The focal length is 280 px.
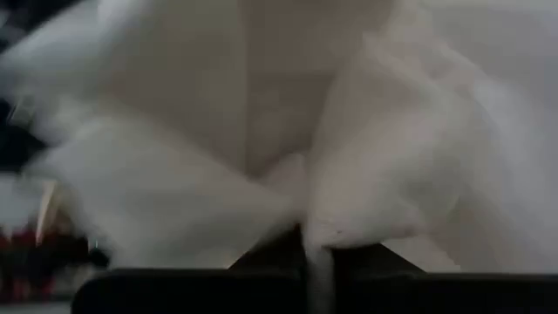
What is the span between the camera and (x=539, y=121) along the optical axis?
154 mm

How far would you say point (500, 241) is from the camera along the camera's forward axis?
0.506 feet

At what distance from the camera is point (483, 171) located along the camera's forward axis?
161mm

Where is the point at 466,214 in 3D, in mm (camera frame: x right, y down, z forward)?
(108, 32, 163)

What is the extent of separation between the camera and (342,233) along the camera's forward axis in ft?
0.240

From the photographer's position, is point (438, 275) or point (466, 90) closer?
point (438, 275)

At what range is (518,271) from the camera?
14.8 cm

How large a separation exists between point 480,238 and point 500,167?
0.042 metres

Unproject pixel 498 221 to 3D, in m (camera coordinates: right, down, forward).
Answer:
(0.121, 0.034, 0.155)

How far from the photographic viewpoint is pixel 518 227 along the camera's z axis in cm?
15.0

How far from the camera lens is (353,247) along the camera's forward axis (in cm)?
6.6

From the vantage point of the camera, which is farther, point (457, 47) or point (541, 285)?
point (457, 47)

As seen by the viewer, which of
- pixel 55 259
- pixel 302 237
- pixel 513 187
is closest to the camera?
pixel 302 237

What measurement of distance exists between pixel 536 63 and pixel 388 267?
17.7cm

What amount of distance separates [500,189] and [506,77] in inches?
2.68

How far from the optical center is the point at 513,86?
0.165 metres

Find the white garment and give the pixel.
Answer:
[306, 209]
